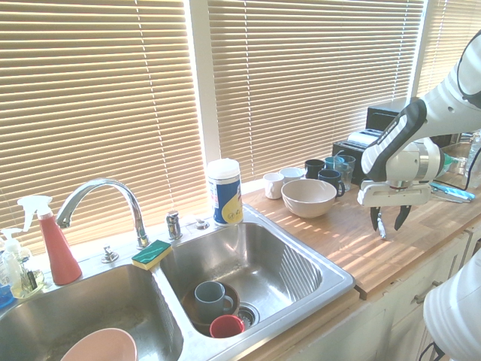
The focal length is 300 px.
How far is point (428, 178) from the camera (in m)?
0.70
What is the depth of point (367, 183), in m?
0.84
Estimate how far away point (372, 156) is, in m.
0.69
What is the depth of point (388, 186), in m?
0.83
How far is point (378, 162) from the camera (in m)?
0.68
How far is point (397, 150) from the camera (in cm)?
62.5
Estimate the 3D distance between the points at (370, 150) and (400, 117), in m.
0.12
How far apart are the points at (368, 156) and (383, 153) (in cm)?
5.7
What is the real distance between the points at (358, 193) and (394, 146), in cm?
28.2
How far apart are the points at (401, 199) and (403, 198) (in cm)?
0.4
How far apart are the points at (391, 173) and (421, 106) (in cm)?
19.1
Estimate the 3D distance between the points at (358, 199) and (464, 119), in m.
0.41
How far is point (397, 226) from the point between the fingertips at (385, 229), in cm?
3.6
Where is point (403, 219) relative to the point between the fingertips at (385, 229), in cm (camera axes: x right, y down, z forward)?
3.8, -3.2, -3.0
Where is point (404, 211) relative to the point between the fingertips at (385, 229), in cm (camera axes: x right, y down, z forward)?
3.5, -5.9, -4.3
